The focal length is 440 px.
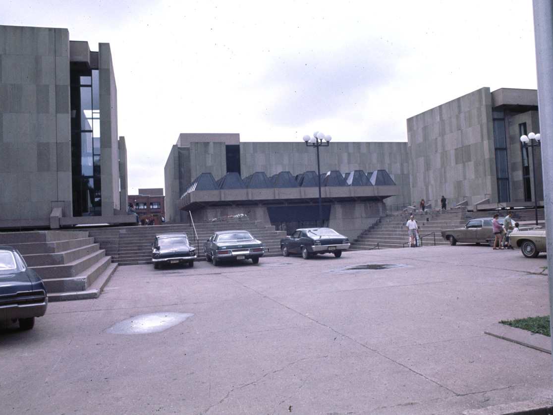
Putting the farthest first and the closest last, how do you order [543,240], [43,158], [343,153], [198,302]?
[343,153], [43,158], [543,240], [198,302]

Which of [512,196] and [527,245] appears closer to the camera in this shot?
[527,245]

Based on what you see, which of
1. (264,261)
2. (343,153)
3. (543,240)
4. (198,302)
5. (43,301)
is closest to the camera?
(43,301)

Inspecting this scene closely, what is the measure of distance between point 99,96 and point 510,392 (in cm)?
3420

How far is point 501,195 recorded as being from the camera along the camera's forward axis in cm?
4381

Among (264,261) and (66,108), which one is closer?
(264,261)

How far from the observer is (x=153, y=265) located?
20786 mm

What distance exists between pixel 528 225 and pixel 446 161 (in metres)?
24.2

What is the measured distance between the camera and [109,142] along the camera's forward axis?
3249 cm

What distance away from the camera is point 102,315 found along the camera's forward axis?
836 cm

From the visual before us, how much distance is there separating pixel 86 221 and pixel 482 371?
1121 inches

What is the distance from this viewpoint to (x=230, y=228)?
27.6m

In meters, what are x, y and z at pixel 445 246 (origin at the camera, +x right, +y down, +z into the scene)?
(8.96, 2.07, 23.18)

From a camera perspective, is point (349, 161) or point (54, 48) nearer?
point (54, 48)

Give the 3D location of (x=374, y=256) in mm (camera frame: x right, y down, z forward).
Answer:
(4316, 2142, 19342)

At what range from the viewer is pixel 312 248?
61.9ft

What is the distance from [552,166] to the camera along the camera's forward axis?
10.1 feet

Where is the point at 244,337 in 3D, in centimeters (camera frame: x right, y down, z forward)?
(-46, 186, 629)

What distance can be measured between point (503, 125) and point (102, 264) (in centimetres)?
4168

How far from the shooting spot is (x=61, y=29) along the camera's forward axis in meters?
30.0

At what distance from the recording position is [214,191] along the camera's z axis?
3625cm

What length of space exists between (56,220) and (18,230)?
90.1 inches

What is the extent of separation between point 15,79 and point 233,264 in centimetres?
2076
